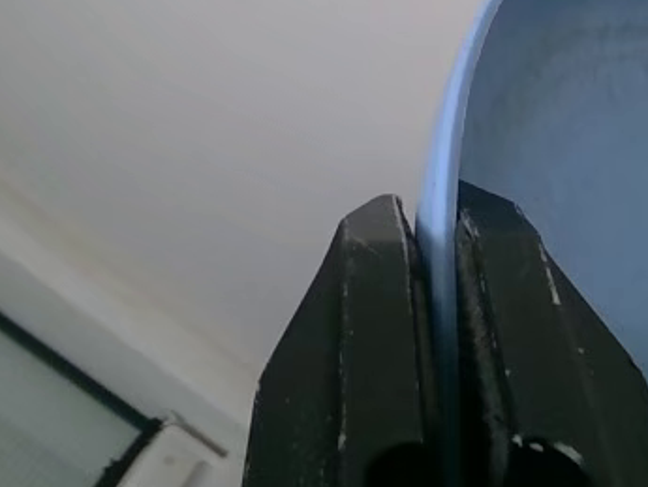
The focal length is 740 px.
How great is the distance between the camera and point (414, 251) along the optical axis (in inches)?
3.08

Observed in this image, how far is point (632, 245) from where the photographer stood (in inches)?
5.65

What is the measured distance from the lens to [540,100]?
129mm

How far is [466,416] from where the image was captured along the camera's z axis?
0.228 ft

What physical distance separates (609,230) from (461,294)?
7.8 cm

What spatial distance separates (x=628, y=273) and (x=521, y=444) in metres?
0.092

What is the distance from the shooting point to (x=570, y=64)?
13.6cm

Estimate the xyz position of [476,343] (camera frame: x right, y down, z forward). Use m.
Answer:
(0.014, 0.009, 0.068)

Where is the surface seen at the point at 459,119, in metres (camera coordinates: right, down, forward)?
(0.015, -0.014, 0.083)

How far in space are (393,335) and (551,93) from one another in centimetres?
8.1

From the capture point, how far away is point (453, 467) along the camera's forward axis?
0.232 feet

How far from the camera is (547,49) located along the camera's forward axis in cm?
13.1

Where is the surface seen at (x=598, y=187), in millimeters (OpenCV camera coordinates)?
(52, -11, 138)

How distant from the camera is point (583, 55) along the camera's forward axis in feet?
0.455

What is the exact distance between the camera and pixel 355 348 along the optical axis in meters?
0.067
